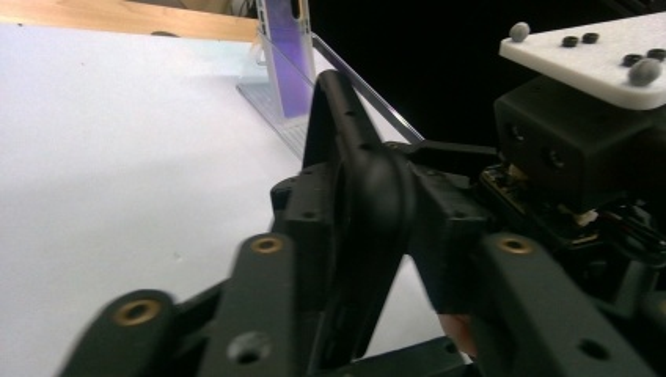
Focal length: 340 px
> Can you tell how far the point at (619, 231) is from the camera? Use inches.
4.3 inches
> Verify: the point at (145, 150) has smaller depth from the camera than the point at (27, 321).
no
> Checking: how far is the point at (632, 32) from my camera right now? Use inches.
4.0 inches
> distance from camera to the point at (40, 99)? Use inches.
9.8 inches
